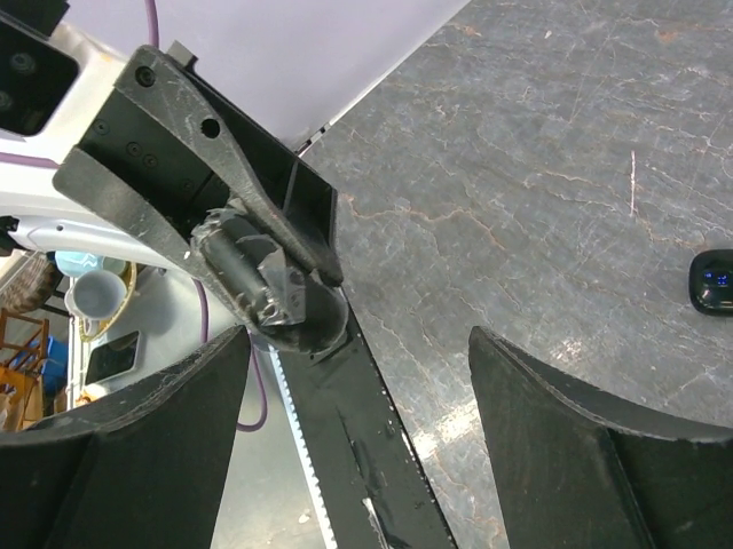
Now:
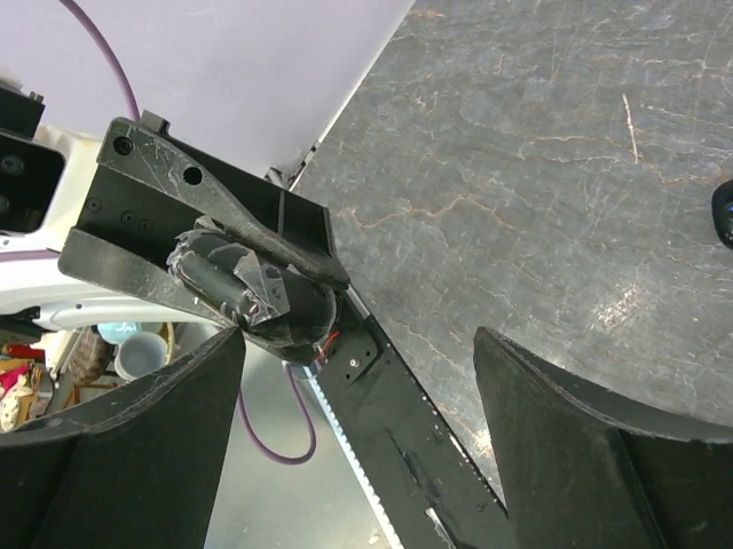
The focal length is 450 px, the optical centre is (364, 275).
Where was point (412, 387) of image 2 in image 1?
[374, 379]
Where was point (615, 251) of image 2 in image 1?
[595, 291]
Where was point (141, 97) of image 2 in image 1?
[164, 30]
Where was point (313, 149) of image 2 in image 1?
[322, 130]
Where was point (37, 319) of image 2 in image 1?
[13, 232]
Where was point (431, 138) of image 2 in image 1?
[443, 148]
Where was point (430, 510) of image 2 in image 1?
[367, 500]
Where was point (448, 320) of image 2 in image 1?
[423, 323]
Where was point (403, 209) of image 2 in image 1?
[401, 208]
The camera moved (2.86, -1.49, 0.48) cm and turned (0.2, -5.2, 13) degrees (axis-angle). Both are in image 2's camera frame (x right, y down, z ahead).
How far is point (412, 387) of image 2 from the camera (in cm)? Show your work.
Match in image 1: (374, 379)
Lens distortion: small
Corrected for the turn = (374, 379) rotated by (-0.2, 5.2, -13) degrees = (438, 372)
Parallax in x = 438 - 412 = 26 px
Pixels from centre = 438 - 364 = 74 px
Depth = (focal length · move right - pixels from centre · move ahead) / parallax = (450 · 2.86 - 74 · 0.48) / 26 = (1287 - 35.52) / 26 = 1251.48 / 26 = 48.1 cm
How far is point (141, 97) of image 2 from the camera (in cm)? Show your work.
Match in image 1: (164, 30)
Lens distortion: small
Corrected for the turn = (164, 30) rotated by (-0.2, 5.2, -13) degrees = (164, 86)
Parallax in x = 164 - 141 = 23 px
Pixels from centre = 164 - 364 = -200 px
Depth = (focal length · move right - pixels from centre · move ahead) / parallax = (450 · 2.86 - (-200) · 0.48) / 23 = (1287 - (-96)) / 23 = 1383 / 23 = 60.1 cm
